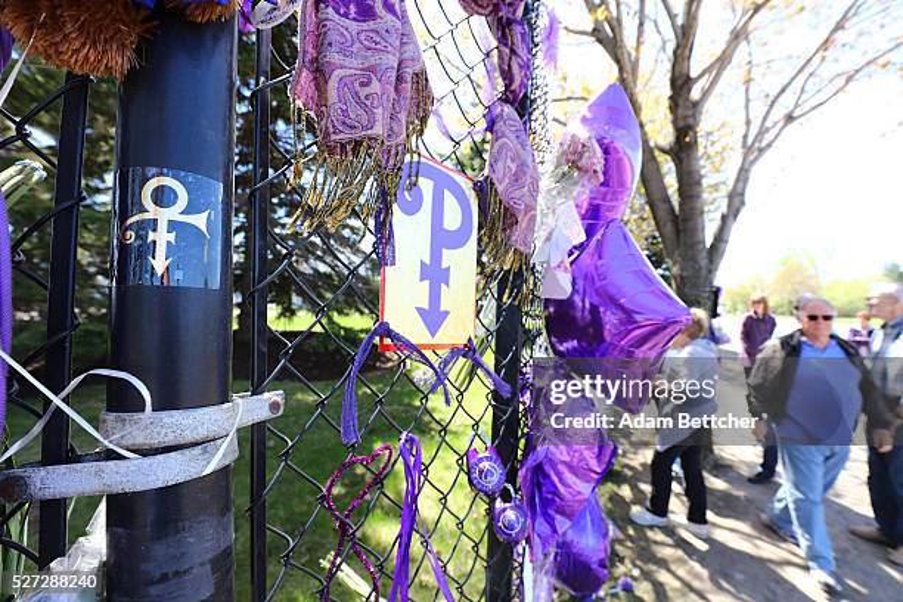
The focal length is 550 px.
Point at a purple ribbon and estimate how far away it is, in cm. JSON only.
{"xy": [359, 363], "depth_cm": 89.8}
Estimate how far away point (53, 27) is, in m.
0.597
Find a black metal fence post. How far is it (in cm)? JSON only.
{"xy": [61, 304], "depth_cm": 67.7}
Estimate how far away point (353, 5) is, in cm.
80.1
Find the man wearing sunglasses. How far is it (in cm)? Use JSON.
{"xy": [813, 425], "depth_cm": 310.0}
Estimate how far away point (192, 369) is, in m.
0.646
